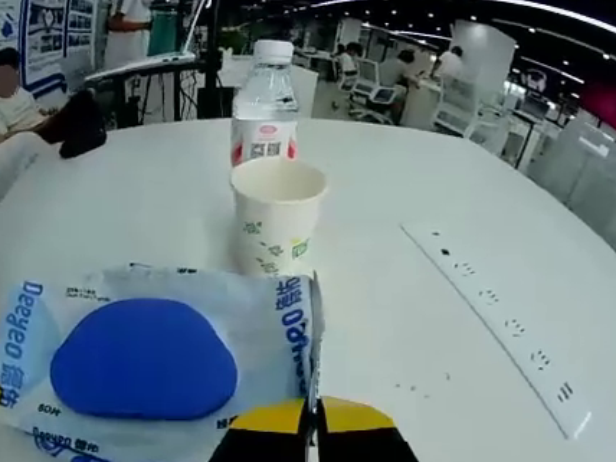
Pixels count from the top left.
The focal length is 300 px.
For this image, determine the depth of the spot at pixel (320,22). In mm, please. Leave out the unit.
4734

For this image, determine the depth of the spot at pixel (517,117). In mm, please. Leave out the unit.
2837

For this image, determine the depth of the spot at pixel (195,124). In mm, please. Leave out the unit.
593

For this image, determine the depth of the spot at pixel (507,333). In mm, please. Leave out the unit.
233

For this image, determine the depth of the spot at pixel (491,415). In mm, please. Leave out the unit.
165

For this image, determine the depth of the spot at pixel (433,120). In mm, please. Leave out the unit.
2769

